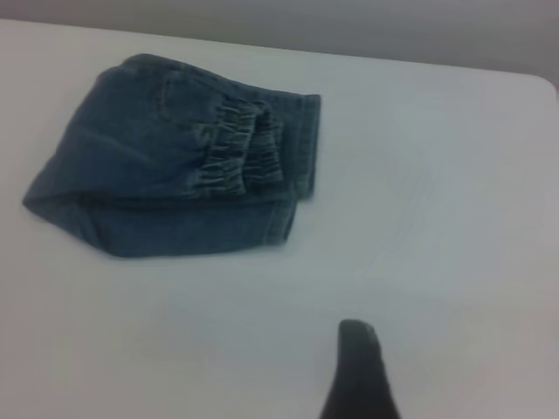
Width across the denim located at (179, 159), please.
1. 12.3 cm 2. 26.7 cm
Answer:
2
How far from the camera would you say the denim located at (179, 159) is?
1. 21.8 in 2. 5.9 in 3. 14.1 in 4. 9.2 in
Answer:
1
